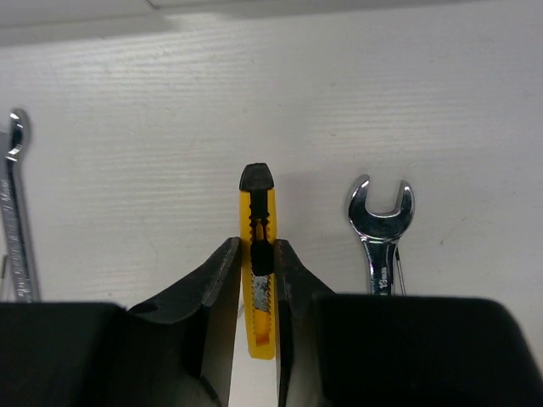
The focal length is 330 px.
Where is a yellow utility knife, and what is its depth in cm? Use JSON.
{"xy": [257, 192], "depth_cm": 13.4}
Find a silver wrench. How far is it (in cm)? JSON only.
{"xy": [12, 194], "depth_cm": 18.1}
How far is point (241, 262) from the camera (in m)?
0.144
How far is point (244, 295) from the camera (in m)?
0.146
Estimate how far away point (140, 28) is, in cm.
16.2
